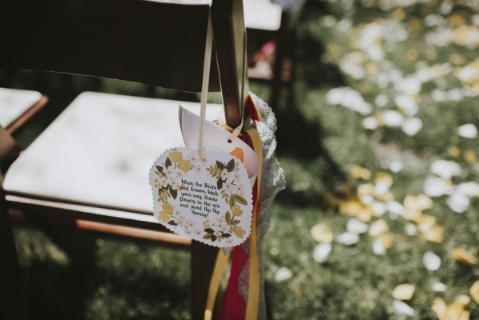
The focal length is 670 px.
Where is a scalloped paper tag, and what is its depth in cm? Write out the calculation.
Position in the image: (203, 196)
Edge pixels: (155, 162), (250, 230)
Size in the image = sqrt((250 - 155)^2 + (230 - 162)^2) = 117 px
Actual size: about 14.6 cm
Distance from the camera = focal length * actual size / size in the image = 670 * 14.6 / 117 = 83.6 cm
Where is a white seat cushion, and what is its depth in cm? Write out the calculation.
Position in the image: (101, 151)
Edge pixels: (5, 188), (221, 106)
Size in the image = sqrt((221 - 5)^2 + (188 - 106)^2) = 231 px
Actual size: about 36.8 cm
Distance from the camera = focal length * actual size / size in the image = 670 * 36.8 / 231 = 106.7 cm
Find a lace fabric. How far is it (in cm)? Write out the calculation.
Position in the image: (266, 194)
Edge pixels: (258, 318), (271, 108)
Size in the image = sqrt((271 - 258)^2 + (318 - 108)^2) = 210 px
Actual size: about 30.1 cm
Distance from the camera = focal length * actual size / size in the image = 670 * 30.1 / 210 = 96.0 cm
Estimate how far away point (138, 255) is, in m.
1.389
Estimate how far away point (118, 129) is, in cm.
112.2
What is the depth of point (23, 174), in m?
1.021
